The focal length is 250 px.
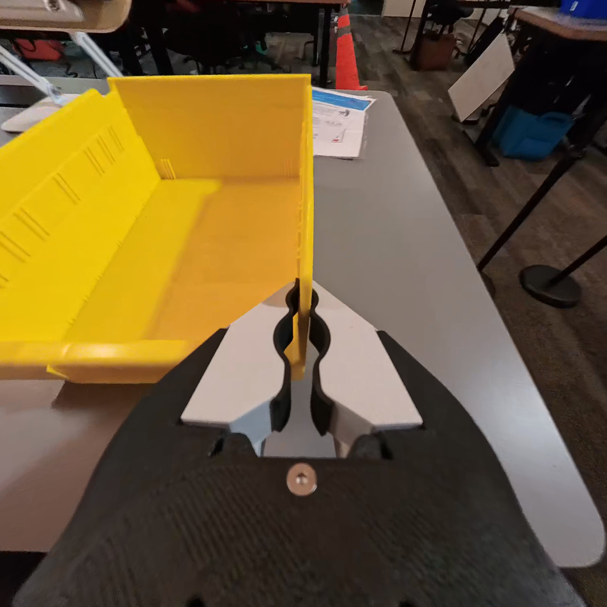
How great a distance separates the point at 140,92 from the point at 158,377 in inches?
11.77

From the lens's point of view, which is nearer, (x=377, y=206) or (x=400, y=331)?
(x=400, y=331)

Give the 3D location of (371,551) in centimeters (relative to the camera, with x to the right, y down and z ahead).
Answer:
(1.1, 4.0, 4.1)

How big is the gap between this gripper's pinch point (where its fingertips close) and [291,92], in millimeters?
235

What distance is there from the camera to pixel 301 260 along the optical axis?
0.119 meters

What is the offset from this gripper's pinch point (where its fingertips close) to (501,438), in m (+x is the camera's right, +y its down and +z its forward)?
(0.132, 0.104, 0.017)

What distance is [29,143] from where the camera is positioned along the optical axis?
0.608 feet

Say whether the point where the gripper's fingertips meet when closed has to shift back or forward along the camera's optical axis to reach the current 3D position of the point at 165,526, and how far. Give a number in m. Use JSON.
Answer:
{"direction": "back", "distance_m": 0.109}

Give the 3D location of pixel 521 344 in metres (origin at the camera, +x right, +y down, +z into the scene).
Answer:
(0.879, 0.163, 1.025)

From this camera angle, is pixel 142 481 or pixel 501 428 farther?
pixel 501 428

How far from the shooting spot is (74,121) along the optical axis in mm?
220

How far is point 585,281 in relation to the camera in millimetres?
1225

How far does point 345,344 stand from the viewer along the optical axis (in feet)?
0.290

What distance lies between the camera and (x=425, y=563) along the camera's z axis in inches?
1.58

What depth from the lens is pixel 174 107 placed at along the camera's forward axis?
27.4 centimetres

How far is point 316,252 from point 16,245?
22.9 cm

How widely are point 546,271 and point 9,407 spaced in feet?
5.697

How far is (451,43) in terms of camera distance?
3.082 metres

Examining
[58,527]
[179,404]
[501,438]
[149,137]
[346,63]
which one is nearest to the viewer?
[179,404]

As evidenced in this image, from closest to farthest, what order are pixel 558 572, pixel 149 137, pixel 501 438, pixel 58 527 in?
1. pixel 558 572
2. pixel 58 527
3. pixel 501 438
4. pixel 149 137

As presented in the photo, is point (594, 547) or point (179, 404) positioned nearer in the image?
point (179, 404)

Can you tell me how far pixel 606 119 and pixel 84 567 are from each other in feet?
3.669

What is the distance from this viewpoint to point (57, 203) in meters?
0.201

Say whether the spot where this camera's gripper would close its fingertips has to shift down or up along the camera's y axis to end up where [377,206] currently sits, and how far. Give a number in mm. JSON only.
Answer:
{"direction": "up", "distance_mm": 106}

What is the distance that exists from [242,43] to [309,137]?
248.3cm

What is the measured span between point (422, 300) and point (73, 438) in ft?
0.922

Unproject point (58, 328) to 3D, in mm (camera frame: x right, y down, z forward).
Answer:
(-189, 19, 196)
